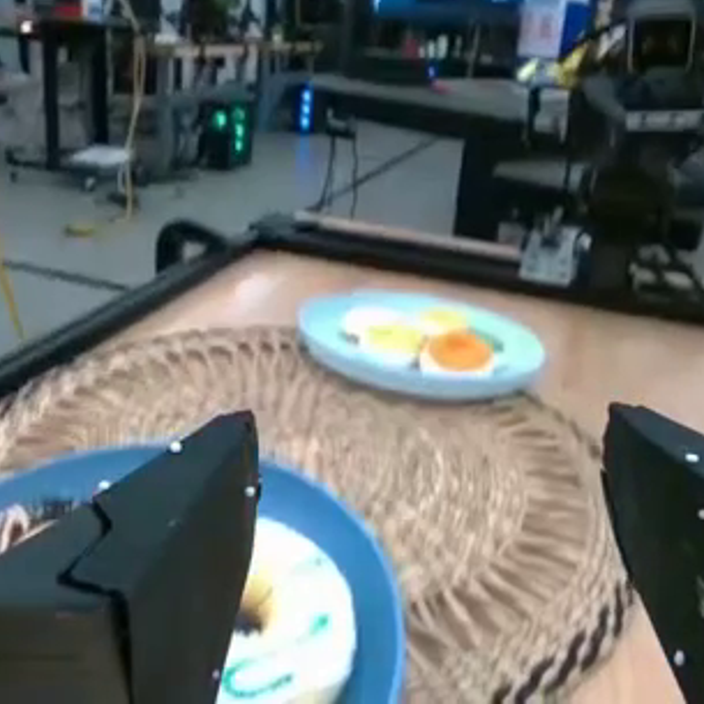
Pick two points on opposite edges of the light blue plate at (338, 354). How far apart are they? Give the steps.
Real size ≈ 17.9 cm
Edges: (299, 321), (539, 369)
Apparent size = √((539 − 299)² + (369 − 321)²) = 245 px
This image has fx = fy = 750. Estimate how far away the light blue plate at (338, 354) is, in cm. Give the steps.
Depth = focal length × real size / apparent size = 750 × 17.9 / 245 = 54.8 cm
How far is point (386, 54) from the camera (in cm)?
125.6
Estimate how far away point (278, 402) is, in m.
0.486
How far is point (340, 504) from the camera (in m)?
0.316
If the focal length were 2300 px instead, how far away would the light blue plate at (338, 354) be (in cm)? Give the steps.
Depth = focal length × real size / apparent size = 2300 × 17.9 / 245 = 168.0 cm
